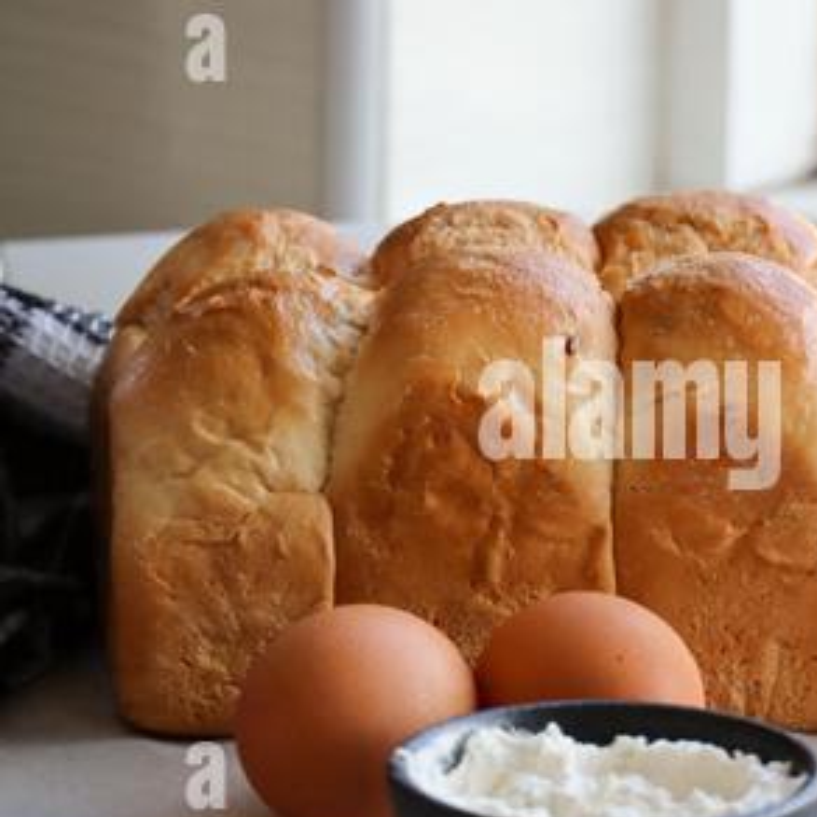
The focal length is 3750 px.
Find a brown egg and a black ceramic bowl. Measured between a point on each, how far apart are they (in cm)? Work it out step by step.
Brown egg: pixel (345, 712), depth ≈ 73.6 cm
Black ceramic bowl: pixel (608, 728), depth ≈ 72.6 cm
Offset in the image plane ≈ 5.2 cm
Depth offset = 73.6 - 72.6 = 1.0 cm
Total distance = sqrt(offset in the image plane^2 + depth offset^2) = sqrt(5.2^2 + 1.0^2) = 5.3 cm
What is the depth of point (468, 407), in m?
0.807
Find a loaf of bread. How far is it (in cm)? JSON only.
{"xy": [734, 530], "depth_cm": 81.7}
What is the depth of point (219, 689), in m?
0.812
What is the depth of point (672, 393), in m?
0.813
